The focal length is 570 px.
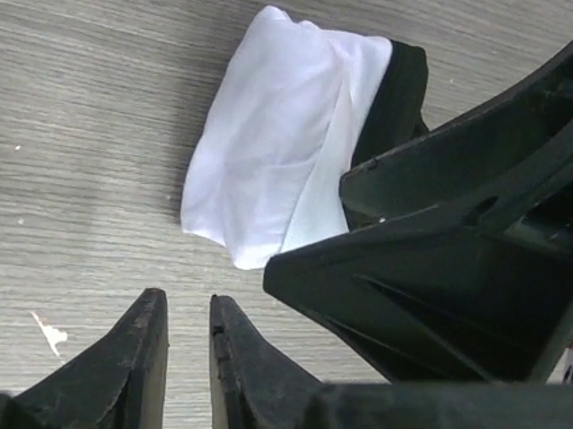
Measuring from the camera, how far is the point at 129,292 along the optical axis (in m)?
0.250

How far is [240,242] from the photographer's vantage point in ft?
0.797

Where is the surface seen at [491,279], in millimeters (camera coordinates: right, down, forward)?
(46, 15, 138)

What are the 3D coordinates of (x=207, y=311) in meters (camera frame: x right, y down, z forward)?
(-0.039, 0.047, 0.273)

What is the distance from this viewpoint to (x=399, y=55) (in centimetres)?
27.3

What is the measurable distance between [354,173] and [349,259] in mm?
70

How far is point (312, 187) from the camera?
24.1 cm

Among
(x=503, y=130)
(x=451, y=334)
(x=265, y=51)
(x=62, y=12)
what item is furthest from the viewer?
(x=265, y=51)

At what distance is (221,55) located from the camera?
25.2 centimetres

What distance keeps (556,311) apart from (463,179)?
78mm

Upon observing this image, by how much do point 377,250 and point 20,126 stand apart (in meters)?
0.148

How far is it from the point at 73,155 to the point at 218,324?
140 mm

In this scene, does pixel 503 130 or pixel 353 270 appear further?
pixel 503 130

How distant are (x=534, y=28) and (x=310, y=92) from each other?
0.584 ft

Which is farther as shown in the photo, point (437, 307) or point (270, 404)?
point (437, 307)

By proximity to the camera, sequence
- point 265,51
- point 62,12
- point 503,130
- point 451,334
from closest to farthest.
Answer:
point 451,334, point 503,130, point 62,12, point 265,51

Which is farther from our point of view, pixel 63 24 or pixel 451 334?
pixel 63 24

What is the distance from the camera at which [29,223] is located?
22.1 centimetres

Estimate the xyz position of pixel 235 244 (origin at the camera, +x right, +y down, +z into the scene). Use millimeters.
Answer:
(-23, 13, 245)

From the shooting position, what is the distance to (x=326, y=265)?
0.540ft

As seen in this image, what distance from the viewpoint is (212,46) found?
9.81 inches

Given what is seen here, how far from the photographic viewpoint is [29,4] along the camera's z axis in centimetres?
20.7
